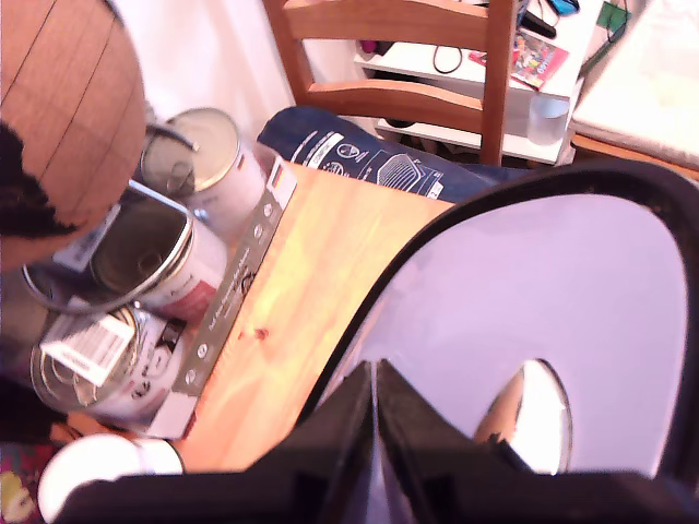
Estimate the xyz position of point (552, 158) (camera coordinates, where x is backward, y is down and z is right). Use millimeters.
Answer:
(-1105, -225, 442)

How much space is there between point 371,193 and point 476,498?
501 mm

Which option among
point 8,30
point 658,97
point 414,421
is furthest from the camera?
point 658,97

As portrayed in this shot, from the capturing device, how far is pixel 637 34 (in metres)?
0.853

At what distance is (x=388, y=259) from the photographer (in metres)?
0.508

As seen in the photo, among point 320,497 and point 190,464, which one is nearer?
point 320,497

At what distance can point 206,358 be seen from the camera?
48.2cm

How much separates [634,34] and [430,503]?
1011 mm

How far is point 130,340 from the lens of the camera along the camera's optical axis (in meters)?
0.401

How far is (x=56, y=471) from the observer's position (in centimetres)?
38.7

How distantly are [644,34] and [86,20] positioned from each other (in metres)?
0.906

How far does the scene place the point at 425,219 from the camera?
51.8cm

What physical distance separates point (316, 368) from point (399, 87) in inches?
17.26

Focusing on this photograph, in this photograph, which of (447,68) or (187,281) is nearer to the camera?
(187,281)

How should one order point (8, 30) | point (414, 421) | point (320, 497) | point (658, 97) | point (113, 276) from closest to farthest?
1. point (320, 497)
2. point (414, 421)
3. point (8, 30)
4. point (113, 276)
5. point (658, 97)

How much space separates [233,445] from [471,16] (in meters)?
0.541

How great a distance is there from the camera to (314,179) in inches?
22.26

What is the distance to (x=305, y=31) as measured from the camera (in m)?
0.674

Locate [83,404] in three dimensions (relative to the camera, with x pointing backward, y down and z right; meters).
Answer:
(-0.393, 0.115, -0.213)

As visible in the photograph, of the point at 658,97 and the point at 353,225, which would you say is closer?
the point at 353,225

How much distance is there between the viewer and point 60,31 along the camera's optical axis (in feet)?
0.811

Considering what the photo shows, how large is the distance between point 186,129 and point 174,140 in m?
0.016

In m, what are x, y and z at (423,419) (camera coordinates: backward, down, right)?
(-0.096, 0.031, 0.014)
